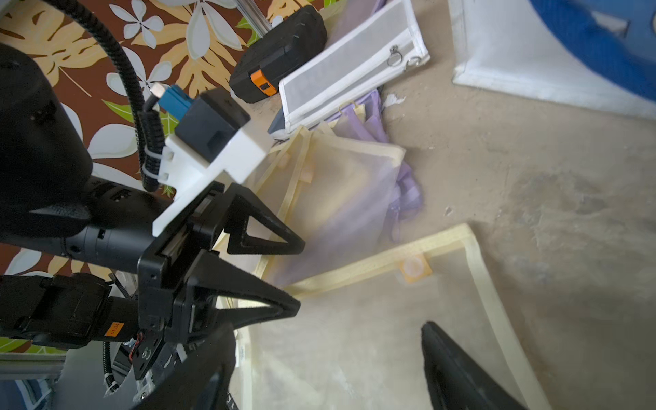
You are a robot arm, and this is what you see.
depth of the cream pouch at pixel (x=390, y=337)
A) 37.8cm B) 157.9cm C) 18.5cm D) 77.3cm
C) 18.5cm
depth of pixel (x=164, y=94)
A) 12.9cm B) 3.5cm C) 6.8cm
A) 12.9cm
depth of pixel (x=213, y=119)
A) 12.5cm B) 7.8cm
A) 12.5cm
depth of pixel (x=511, y=257)
A) 31.6cm B) 16.3cm
B) 16.3cm
